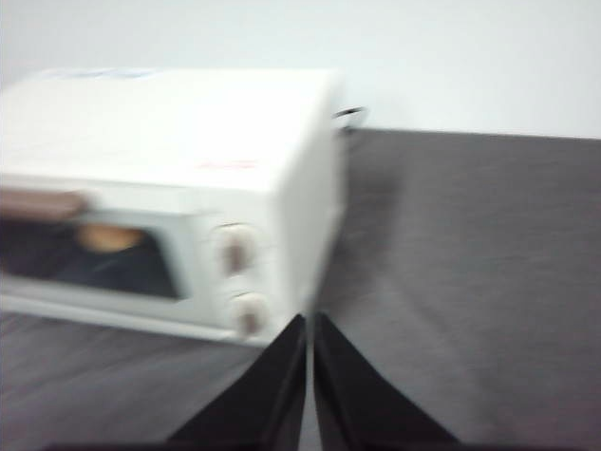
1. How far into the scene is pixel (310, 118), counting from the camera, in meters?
About 0.354 meters.
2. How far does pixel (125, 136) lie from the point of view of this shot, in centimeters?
I'd say 35.3 centimeters.
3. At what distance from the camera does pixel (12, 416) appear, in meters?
Roughly 0.395 meters from the viewpoint.
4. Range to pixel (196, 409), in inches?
Approximately 15.2 inches.
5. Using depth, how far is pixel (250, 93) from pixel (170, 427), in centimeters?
Roughly 30.6 centimeters in a straight line.
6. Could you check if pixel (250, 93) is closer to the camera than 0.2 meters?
No.
